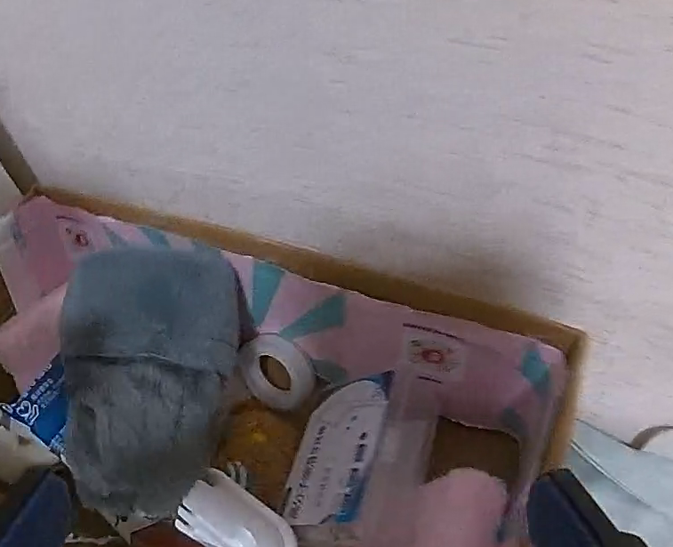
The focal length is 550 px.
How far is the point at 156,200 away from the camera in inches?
11.49

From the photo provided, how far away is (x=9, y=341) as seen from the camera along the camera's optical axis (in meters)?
0.288

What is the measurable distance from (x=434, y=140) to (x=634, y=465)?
0.184 metres

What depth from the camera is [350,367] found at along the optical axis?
25.7 cm

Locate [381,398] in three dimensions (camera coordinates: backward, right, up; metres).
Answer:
(-0.233, 0.020, -0.054)

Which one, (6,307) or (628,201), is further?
(6,307)

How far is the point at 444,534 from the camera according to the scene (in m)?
0.175

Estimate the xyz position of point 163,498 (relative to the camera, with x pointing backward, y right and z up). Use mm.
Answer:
(-212, -74, -96)

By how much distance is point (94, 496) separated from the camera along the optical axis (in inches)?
8.11

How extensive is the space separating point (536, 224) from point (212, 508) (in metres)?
0.177

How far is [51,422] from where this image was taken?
24.4cm

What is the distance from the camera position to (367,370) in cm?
25.2

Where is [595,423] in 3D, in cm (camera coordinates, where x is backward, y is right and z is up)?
(-25.0, 13.4, -7.4)

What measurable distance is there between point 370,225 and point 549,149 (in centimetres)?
8.8

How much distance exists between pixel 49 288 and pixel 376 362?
219 mm

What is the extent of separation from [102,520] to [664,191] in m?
0.272

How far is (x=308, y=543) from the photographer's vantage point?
0.657ft

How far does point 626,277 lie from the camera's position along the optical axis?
7.80 inches

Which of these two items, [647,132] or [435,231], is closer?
[647,132]

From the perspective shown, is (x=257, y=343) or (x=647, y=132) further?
(x=257, y=343)

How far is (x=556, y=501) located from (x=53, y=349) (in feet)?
0.947
